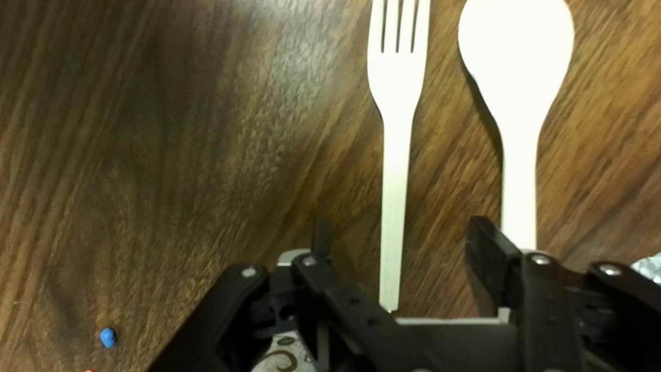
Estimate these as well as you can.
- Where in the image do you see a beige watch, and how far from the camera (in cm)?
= Beige watch not found
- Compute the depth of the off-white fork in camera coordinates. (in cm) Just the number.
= 16.6
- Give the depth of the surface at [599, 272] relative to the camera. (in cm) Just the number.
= 11.5
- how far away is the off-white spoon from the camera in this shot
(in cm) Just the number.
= 15.8
